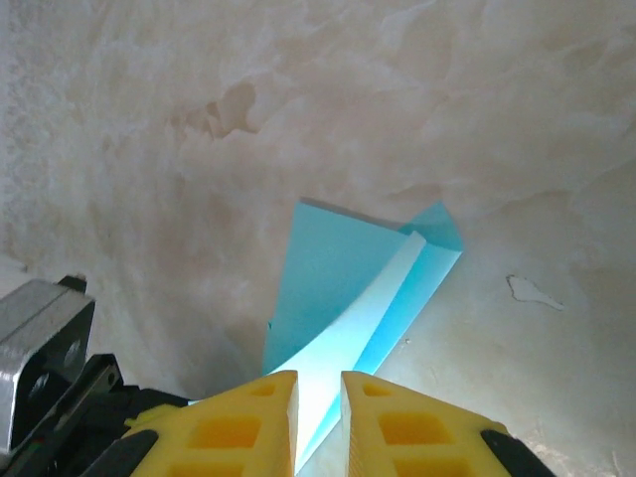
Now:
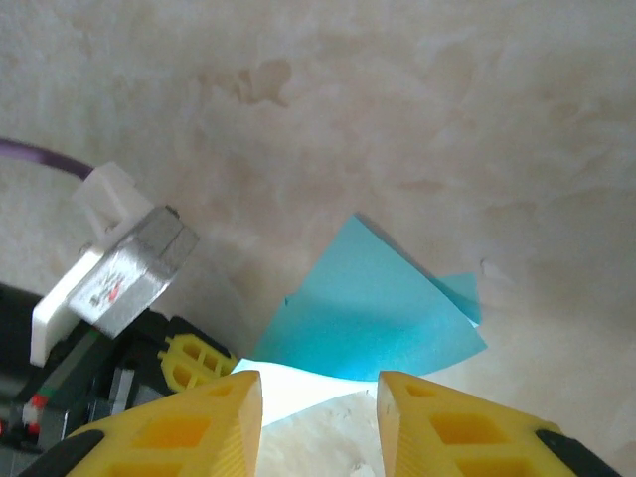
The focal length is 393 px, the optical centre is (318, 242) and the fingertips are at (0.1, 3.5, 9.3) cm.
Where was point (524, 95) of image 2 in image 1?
[523, 51]
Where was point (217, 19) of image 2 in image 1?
[180, 55]
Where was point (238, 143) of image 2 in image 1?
[215, 181]
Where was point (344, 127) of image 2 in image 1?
[317, 140]
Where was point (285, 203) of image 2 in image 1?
[269, 239]
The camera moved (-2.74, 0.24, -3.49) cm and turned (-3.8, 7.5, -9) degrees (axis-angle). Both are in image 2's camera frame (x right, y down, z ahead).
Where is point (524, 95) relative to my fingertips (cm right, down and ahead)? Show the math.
Match in image 1: (523, 51)
Lens distortion: small
Without the rotation = (523, 51) rotated by (3.8, -7.5, 9) degrees = (495, 61)
Shift in y = 61 - 95 = -34 px
Pixels from centre = 61 - 242 = -181 px
Depth = (focal length * move down - pixels from centre * move ahead) / shift = (393 * 0.24 - (-181) * (-3.49)) / (-34) = (94.32 - 631.69) / (-34) = -537.37 / (-34) = 15.8 cm
Right of the camera = (x - centre x) * depth / focal length = (524 - 318) * 15.8 / 393 = 8.3 cm
Down from the camera = (y - centre y) * depth / focal length = (95 - 242) * 15.8 / 393 = -5.9 cm
From the fingertips = (right, down, depth) - fingertips = (8.3, -5.9, 15.8) - (0.1, 3.5, 9.3) = (8.2, -9.4, 6.5) cm
Between the fingers? no
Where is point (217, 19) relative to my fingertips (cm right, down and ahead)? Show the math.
Match in image 1: (180, 55)
Lens distortion: small
Without the rotation = (180, 55) rotated by (3.8, -7.5, 9) degrees = (150, -15)
Shift in x = 150 - 217 = -67 px
Pixels from centre = 150 - 318 = -168 px
Depth = (focal length * move right - pixels from centre * move ahead) / shift = (393 * (-2.74) - (-168) * (-3.49)) / (-67) = (-1076.82 - 586.32) / (-67) = -1663.14 / (-67) = 24.8 cm
Right of the camera: about -6.5 cm
Down from the camera: about -14.3 cm
From the fingertips = (right, down, depth) - fingertips = (-6.5, -14.3, 24.8) - (0.1, 3.5, 9.3) = (-6.6, -17.8, 15.5) cm
Between the fingers? no
